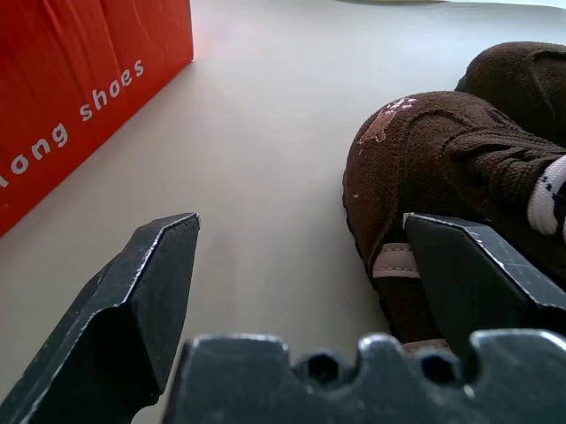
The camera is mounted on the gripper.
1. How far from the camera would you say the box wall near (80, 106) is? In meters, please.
0.164
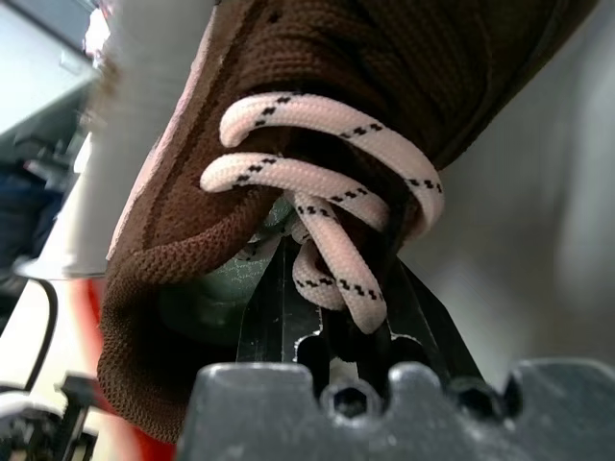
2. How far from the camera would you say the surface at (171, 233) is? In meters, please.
0.065
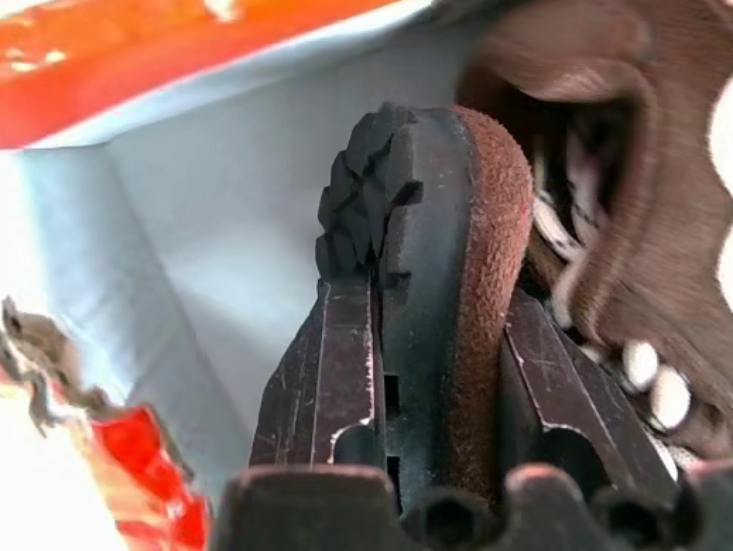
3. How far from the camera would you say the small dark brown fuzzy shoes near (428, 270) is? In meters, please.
0.077
